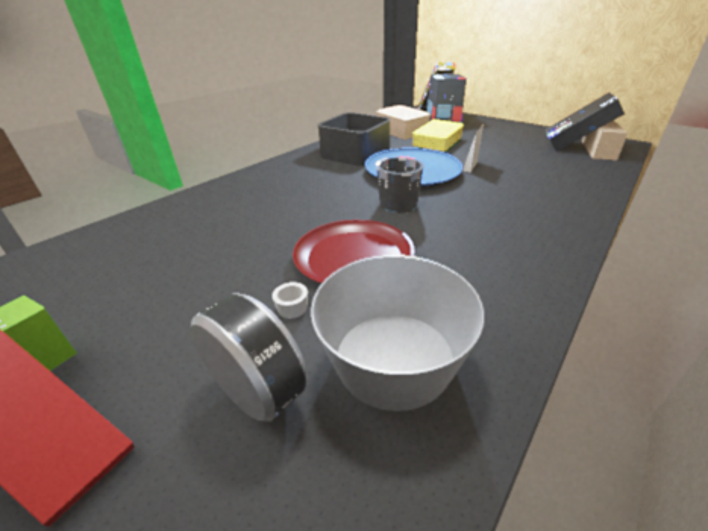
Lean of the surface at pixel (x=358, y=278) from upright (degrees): 12 deg
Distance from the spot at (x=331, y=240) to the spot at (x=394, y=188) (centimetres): 11.3 cm
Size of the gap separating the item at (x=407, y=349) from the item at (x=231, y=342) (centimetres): 1.5 cm
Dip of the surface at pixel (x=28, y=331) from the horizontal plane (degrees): 90 deg
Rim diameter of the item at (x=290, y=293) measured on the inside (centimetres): 2.4 cm
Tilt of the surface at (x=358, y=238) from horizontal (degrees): 1 deg
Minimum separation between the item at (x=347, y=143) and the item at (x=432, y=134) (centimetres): 4.4 cm
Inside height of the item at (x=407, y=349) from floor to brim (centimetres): 5.7 cm
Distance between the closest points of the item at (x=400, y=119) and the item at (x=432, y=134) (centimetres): 1.8 cm
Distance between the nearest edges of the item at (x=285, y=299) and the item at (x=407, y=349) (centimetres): 4.5 cm
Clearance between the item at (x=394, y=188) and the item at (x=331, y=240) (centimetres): 5.0 cm
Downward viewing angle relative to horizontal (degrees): 36 deg
